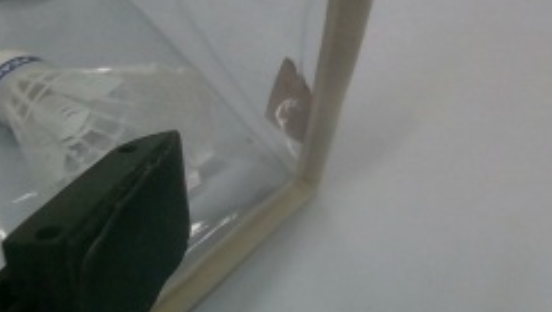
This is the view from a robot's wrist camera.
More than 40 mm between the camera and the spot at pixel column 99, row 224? yes
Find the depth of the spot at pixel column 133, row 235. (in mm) That's 78 mm.
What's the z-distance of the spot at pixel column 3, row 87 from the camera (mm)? Roughly 174 mm.
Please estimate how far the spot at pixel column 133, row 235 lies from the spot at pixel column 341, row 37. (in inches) Estimated: 2.9 in.
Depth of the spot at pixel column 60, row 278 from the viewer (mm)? The spot at pixel column 60, row 278 sits about 64 mm away.
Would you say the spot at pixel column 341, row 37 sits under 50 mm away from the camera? no
